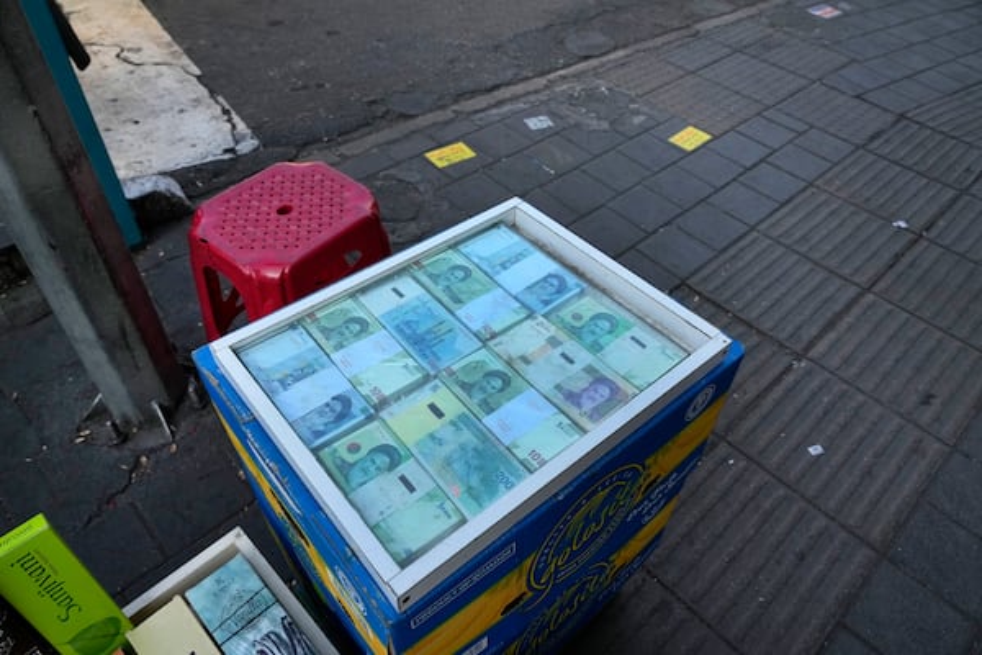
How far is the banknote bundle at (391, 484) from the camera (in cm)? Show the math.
Opposite edges: (349, 433), (433, 546)
Actual size ≈ 26.6 cm
Apparent size = √((433 - 349)² + (546 - 433)²) = 141 px
Focal length ≈ 640 px
Distance = focal length · actual size / apparent size = 640 · 26.6 / 141 = 120.7 cm
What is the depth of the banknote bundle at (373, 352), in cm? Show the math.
Opposite edges: (325, 306), (403, 393)
Actual size ≈ 26.5 cm
Apparent size = √((403 - 325)² + (393 - 306)²) = 117 px
Distance = focal length · actual size / apparent size = 640 · 26.5 / 117 = 145.0 cm
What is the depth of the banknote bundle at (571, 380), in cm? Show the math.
Opposite edges: (511, 328), (613, 412)
Actual size ≈ 29.6 cm
Apparent size = √((613 - 511)² + (412 - 328)²) = 132 px
Distance = focal length · actual size / apparent size = 640 · 29.6 / 132 = 143.5 cm
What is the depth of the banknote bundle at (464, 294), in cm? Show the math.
Opposite edges: (426, 258), (507, 329)
Actual size ≈ 27.1 cm
Apparent size = √((507 - 426)² + (329 - 258)²) = 108 px
Distance = focal length · actual size / apparent size = 640 · 27.1 / 108 = 160.6 cm
